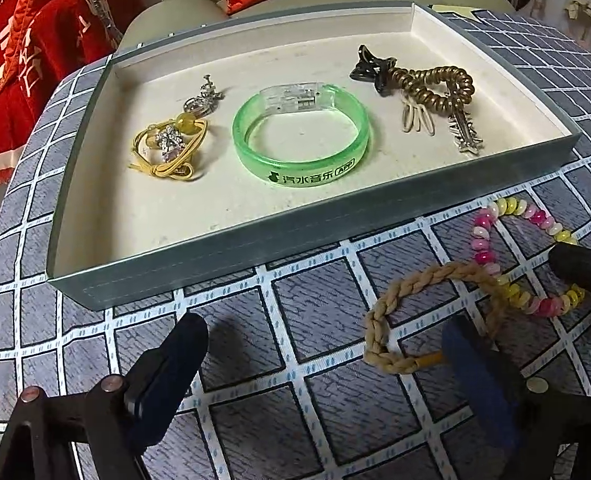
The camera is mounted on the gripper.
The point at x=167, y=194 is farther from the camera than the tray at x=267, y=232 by 0.05 m.
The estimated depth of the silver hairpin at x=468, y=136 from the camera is 0.17 m.
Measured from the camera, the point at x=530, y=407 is 0.06 m away.
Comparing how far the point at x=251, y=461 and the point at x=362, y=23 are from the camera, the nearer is the point at x=251, y=461.
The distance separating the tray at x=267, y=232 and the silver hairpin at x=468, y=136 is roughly 0.14 m.
